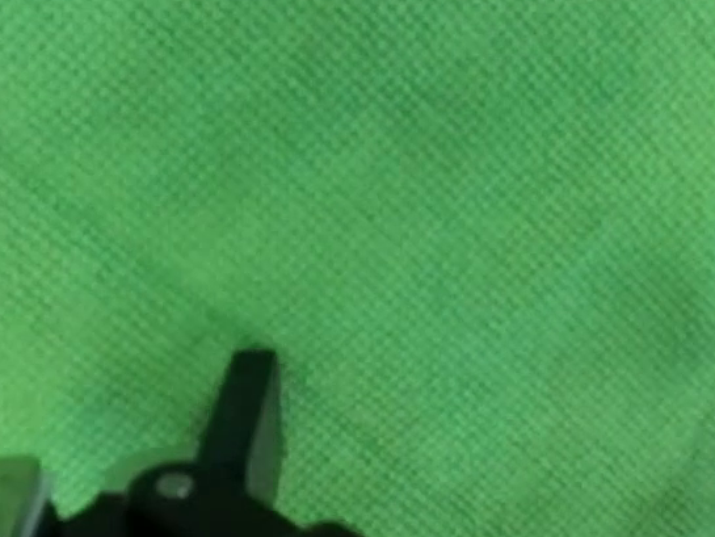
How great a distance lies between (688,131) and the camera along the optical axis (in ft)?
0.506

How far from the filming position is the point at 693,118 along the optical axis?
0.154 meters

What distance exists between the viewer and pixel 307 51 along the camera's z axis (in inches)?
5.61

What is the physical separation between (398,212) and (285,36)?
0.104 feet

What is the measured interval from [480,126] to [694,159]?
0.037 m

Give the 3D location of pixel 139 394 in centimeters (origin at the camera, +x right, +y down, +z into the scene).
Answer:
(-3.4, 2.0, 15.3)

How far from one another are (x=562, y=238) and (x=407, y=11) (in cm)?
4.4

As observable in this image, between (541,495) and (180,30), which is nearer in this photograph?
(180,30)

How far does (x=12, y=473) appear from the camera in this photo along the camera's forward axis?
0.366 feet

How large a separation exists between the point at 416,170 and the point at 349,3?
27 millimetres

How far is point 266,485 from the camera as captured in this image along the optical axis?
14.0 cm

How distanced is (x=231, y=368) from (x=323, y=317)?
18 mm

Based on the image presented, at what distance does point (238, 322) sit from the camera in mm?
152

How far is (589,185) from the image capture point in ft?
0.506

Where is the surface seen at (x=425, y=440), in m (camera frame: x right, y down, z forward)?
(0.012, 0.029, 0.161)

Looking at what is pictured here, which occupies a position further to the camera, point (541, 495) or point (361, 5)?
point (541, 495)

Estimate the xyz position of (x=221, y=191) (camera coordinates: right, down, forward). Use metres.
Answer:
(-0.021, -0.012, 0.146)

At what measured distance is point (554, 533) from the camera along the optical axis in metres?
0.170

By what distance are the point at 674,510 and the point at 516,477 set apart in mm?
31

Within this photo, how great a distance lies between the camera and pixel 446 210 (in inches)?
5.98
